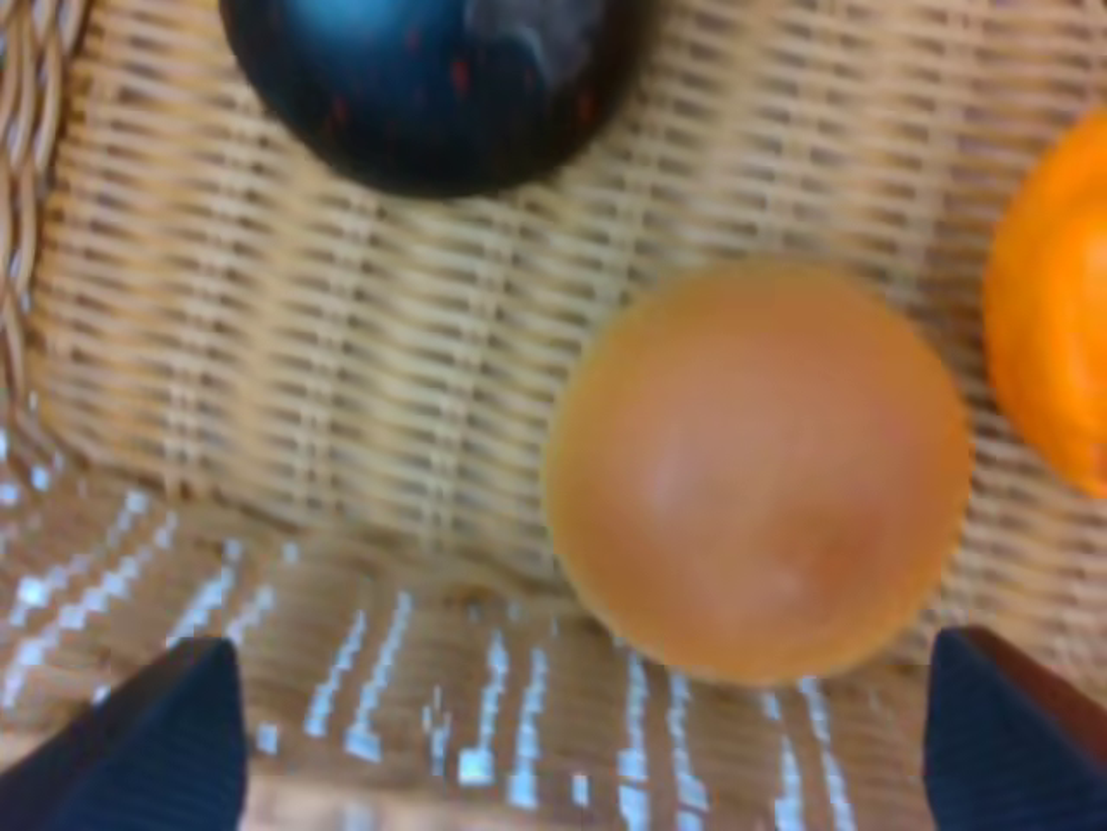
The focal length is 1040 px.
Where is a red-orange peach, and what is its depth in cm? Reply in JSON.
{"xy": [761, 470], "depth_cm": 14.8}
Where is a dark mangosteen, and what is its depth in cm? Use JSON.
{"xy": [435, 89], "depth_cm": 13.7}
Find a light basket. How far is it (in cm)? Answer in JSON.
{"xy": [262, 347], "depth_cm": 19.6}
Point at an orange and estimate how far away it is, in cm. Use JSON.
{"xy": [1055, 331], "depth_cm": 14.7}
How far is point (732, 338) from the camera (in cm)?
15.4
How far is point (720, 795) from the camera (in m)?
0.16
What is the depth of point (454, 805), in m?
0.14
